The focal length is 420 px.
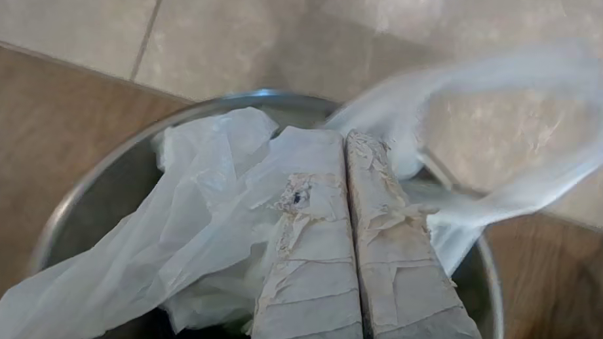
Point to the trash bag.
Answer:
(199,207)

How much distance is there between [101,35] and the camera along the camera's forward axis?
1.528 feet

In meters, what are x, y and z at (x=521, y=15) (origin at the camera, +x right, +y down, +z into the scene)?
(0.261, -0.183, 0.494)

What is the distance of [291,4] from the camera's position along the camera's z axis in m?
0.480

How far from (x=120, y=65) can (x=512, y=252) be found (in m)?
0.487

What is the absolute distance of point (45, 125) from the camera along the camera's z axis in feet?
1.497

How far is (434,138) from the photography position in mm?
479

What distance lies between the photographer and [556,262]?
1.566ft

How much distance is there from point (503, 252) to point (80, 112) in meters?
0.495

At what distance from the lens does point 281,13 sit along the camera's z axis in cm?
47.9

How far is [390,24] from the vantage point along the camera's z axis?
1.591ft

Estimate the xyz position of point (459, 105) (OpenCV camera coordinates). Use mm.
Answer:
(181, -74, 482)

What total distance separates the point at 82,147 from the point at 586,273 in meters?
0.584

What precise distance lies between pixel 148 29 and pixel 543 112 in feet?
1.515

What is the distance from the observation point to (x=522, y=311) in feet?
1.551
